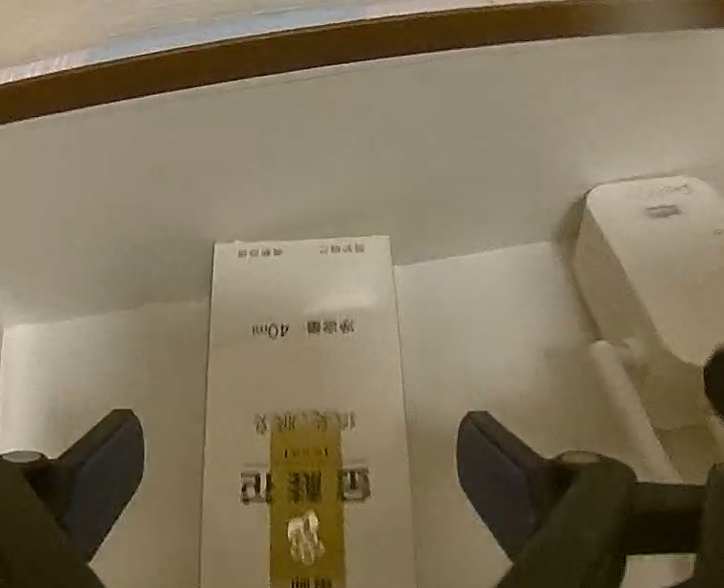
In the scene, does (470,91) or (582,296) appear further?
(582,296)

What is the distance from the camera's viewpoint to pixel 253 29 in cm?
35.3

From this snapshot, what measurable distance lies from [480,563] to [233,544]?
8.0 centimetres

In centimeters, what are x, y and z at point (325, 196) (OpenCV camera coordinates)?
(-1.1, -3.1, 22.1)

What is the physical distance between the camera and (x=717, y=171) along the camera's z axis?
25.5cm

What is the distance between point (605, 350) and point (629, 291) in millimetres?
21

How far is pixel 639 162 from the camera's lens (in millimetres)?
239

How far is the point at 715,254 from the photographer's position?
0.224 metres

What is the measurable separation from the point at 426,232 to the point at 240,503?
0.376ft

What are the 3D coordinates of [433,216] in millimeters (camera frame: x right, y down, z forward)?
(24, -26, 242)

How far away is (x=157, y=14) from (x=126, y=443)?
0.925 feet

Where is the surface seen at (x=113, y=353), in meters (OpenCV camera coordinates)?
(-0.090, 0.022, 0.248)

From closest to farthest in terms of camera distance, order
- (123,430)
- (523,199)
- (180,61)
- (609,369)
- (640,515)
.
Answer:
(640,515), (123,430), (180,61), (609,369), (523,199)

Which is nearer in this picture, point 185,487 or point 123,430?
point 123,430

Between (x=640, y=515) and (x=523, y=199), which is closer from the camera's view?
(x=640, y=515)

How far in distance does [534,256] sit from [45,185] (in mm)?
177

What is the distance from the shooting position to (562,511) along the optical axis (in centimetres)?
8.6

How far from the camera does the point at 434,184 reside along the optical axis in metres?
0.227

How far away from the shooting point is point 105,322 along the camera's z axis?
10.00 inches

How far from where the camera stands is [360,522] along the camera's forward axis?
0.186 m

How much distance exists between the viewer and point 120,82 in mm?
168

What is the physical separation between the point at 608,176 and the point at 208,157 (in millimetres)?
140

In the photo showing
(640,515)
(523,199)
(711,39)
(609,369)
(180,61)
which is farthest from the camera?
(523,199)
